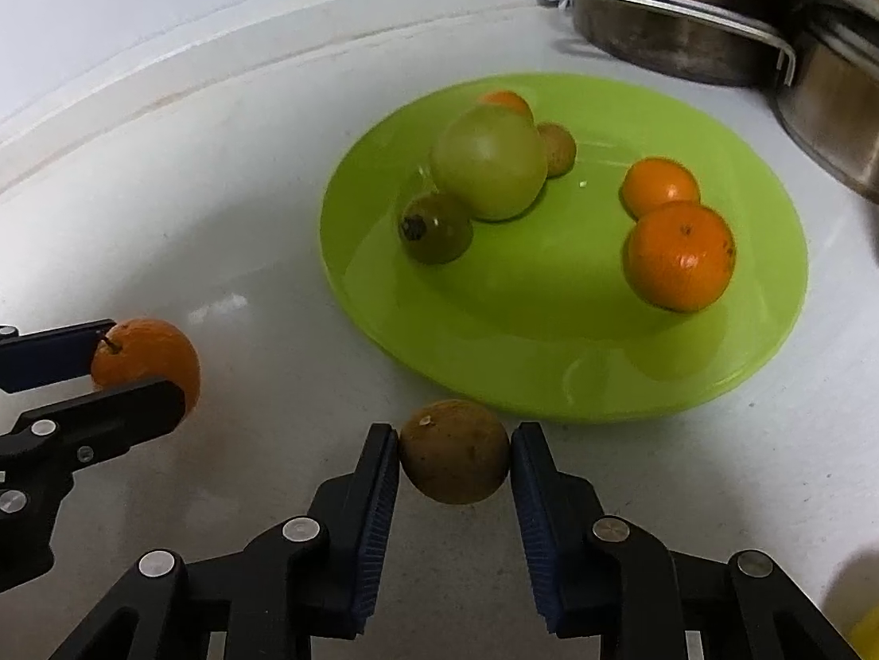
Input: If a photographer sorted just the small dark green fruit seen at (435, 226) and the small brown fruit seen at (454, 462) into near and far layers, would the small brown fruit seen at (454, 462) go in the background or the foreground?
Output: the foreground
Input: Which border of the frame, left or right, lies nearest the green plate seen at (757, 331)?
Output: right
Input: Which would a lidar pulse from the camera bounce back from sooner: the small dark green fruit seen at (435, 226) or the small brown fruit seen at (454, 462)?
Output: the small brown fruit
